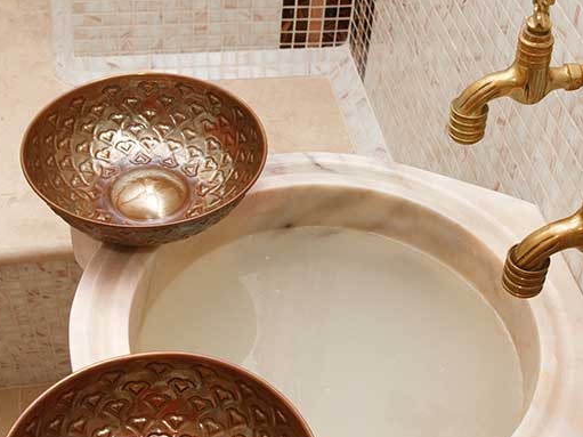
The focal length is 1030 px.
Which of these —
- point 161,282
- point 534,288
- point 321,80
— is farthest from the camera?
point 321,80

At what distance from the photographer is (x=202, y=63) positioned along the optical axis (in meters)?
2.12

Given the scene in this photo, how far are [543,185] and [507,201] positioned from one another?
0.05 m

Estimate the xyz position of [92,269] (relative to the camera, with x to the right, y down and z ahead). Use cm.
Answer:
(-22, 6, 118)

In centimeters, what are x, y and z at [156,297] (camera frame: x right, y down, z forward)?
(-16, 9, 124)

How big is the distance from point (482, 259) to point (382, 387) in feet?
0.68

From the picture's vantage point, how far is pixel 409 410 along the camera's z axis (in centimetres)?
115

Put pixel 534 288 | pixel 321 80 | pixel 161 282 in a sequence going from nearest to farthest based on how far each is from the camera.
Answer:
pixel 534 288 → pixel 161 282 → pixel 321 80

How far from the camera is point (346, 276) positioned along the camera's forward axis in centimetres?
130

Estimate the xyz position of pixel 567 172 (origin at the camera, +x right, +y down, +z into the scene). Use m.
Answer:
(0.33, -0.05, 1.21)

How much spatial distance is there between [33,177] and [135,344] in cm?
25

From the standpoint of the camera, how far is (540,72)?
1077mm

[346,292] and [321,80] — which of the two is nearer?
[346,292]

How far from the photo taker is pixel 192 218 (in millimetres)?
1174

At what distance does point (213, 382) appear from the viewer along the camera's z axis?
1.05m

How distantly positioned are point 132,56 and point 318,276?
95 centimetres

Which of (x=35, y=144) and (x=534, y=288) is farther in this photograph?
(x=35, y=144)

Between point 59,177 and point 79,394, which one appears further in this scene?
point 59,177

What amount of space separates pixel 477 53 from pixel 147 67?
838mm

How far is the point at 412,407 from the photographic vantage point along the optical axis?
1149 mm

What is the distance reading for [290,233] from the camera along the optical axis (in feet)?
4.38

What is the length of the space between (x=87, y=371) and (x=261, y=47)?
4.04ft

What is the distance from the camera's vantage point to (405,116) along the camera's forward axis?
1.83 m
